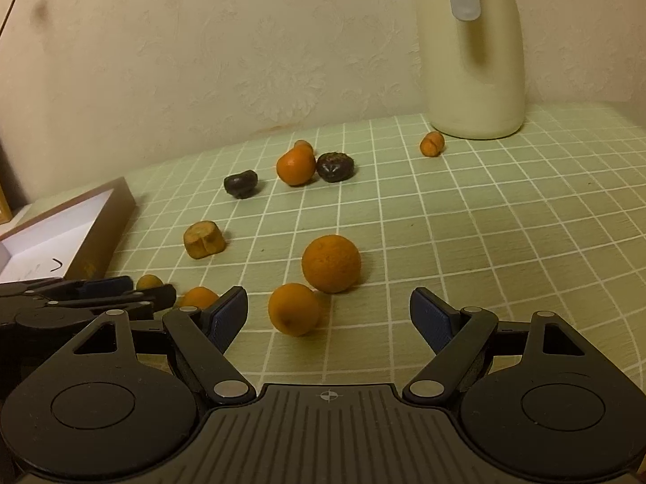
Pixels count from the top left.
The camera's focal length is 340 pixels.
Input: Scanning the image right to left, which of the cream thermos jug or the embossed floral wallpaper would the arm reach last?
Output: The embossed floral wallpaper
Input: If the photo were read like a map with north at the top, which of the embossed floral wallpaper or the small orange at [296, 164] would be further north?
Output: The embossed floral wallpaper
Input: With y measured downward from the top of the image, whose center has the higher y number, the cream thermos jug or the small orange at [296, 164]?
Output: The small orange
Input: Should a centred tool travel towards or away from the right side of the frame to grab the cream thermos jug?
Output: Towards
Input: If the wrist rolled 180 degrees so the camera is upside down, would the embossed floral wallpaper show up to the right or left of the small orange at [296, 164]?
Output: Right
Input: Calling sorted(objects, key=lambda o: o.y) on pixel coordinates with y pointing down, which is first, the orange fruit at [330, 259] or the cream thermos jug?
Output: The cream thermos jug
